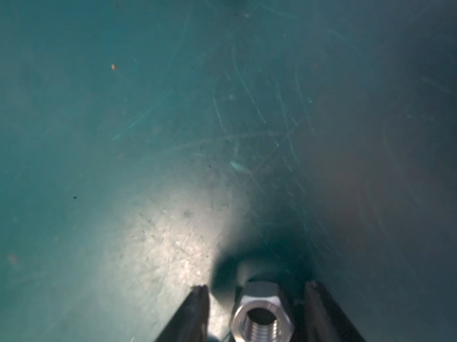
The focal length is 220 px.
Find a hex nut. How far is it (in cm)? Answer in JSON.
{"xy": [261, 323], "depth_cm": 10.0}
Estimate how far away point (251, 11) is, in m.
0.10
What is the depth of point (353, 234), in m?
0.10
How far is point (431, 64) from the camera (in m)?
0.09
